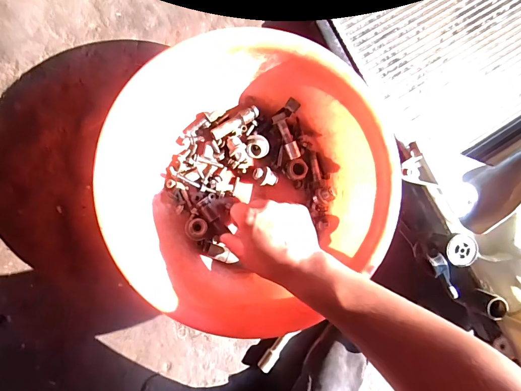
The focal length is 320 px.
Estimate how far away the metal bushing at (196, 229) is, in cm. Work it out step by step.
Endpoints: (196, 217), (196, 241)
Actual size ~ 3.4 cm
Size in pixels = 241 - 217 = 24 px
Depth = focal length * actual size / size in pixels = 320 * 3.4 / 24 = 45.3 cm
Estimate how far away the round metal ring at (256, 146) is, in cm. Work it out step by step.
Endpoints: (258, 134), (258, 159)
Actual size ~ 3.7 cm
Size in pixels = 159 - 134 = 25 px
Depth = focal length * actual size / size in pixels = 320 * 3.7 / 25 = 47.4 cm
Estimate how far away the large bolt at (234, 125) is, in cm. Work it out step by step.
Endpoints: (212, 136), (258, 109)
Actual size ~ 7.9 cm
Size in pixels = sqrt((258 - 212)**2 + (136 - 109)**2) = 53 px
Depth = focal length * actual size / size in pixels = 320 * 7.9 / 53 = 47.7 cm
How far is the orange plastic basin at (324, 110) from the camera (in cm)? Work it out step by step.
Endpoints: (246, 27), (246, 338)
Actual size ~ 42.4 cm
Size in pixels = 338 - 27 = 311 px
Depth = focal length * actual size / size in pixels = 320 * 42.4 / 311 = 43.6 cm
